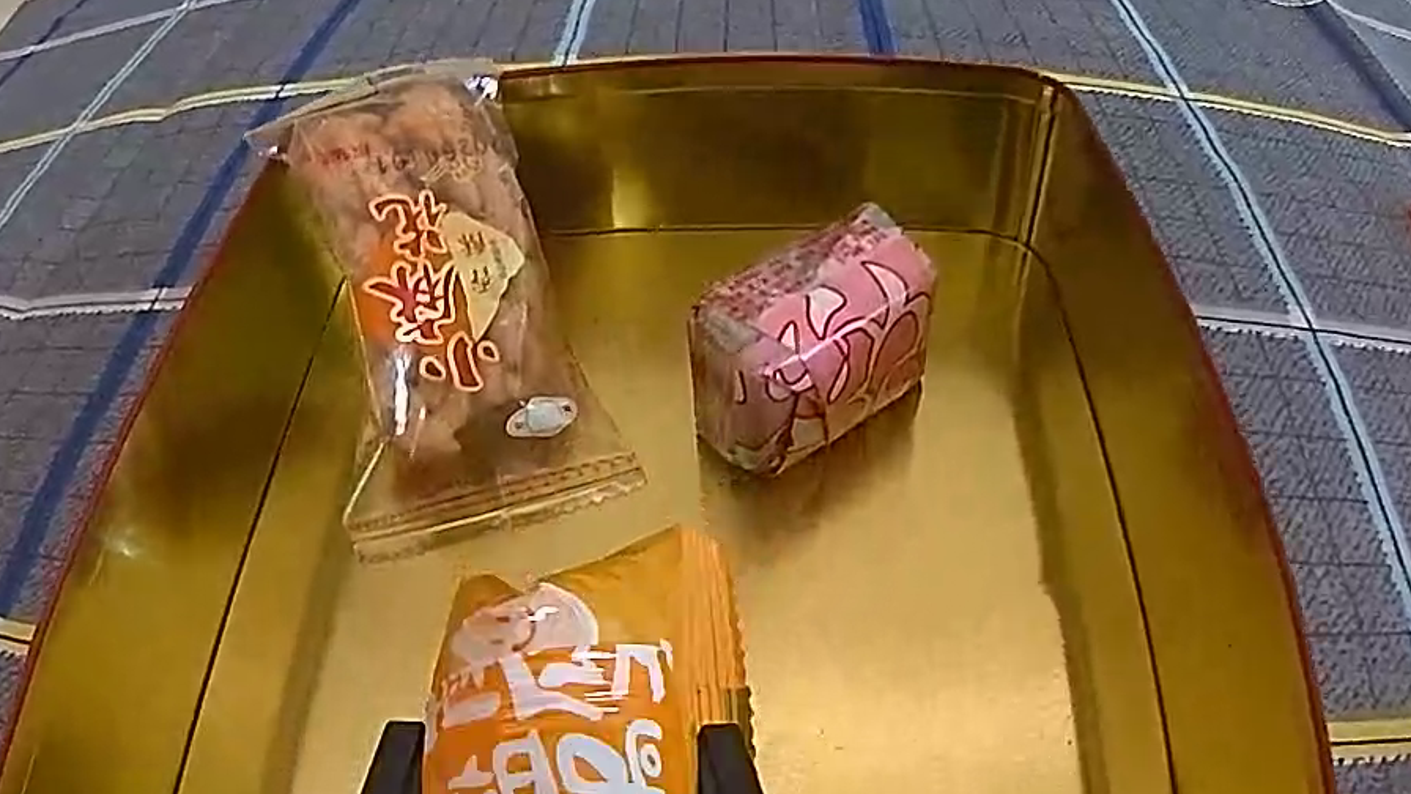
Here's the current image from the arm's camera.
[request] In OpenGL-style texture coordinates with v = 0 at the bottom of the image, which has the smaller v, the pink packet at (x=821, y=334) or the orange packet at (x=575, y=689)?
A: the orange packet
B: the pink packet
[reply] A
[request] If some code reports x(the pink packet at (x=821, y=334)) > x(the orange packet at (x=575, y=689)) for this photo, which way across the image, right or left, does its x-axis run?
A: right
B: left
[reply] A
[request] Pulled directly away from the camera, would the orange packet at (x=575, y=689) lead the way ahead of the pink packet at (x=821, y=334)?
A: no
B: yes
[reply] A
